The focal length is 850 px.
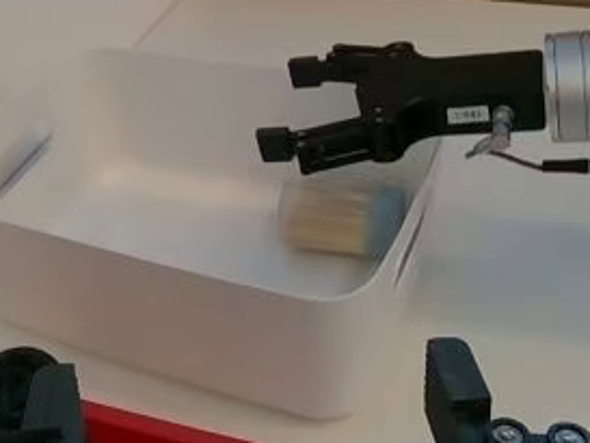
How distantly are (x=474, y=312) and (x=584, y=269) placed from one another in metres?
0.09

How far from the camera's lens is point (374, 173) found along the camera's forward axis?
60.4 cm

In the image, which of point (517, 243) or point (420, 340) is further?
point (517, 243)

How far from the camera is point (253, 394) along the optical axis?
0.52 meters

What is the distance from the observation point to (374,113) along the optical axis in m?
0.45

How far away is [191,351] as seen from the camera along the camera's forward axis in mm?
506

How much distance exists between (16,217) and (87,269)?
15.3 cm

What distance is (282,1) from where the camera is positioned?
93.1 cm

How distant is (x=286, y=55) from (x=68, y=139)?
277 millimetres

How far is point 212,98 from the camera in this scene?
620 mm

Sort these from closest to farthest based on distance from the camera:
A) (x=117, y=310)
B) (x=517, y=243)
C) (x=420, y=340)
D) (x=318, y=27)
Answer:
(x=117, y=310), (x=420, y=340), (x=517, y=243), (x=318, y=27)

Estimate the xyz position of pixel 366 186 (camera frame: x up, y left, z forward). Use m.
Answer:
(0.025, -0.049, 0.607)

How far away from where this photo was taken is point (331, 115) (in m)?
0.60

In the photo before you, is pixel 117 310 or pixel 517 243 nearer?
pixel 117 310

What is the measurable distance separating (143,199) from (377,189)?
188mm

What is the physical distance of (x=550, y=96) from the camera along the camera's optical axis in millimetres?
425

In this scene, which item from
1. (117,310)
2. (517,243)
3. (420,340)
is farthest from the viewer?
(517,243)

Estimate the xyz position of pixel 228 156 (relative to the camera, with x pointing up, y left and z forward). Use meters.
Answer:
(0.050, 0.051, 0.649)

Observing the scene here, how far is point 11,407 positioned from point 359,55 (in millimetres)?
277

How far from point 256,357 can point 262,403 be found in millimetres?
45

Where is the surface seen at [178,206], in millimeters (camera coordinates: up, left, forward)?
(12, 91, 664)

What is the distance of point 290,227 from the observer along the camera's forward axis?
60.1 centimetres

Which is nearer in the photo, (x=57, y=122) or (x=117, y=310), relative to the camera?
(x=117, y=310)
